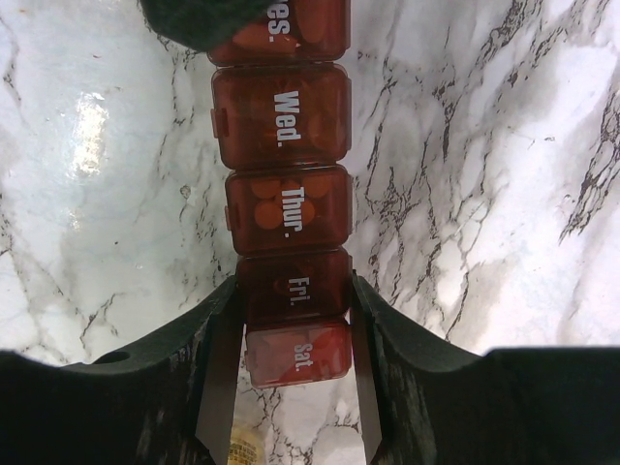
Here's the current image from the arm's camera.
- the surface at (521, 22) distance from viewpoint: 132 mm
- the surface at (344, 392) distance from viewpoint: 186 mm
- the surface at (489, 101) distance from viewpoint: 141 mm
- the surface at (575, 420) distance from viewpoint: 30 mm
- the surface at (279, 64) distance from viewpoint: 106 mm
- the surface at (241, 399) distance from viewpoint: 177 mm
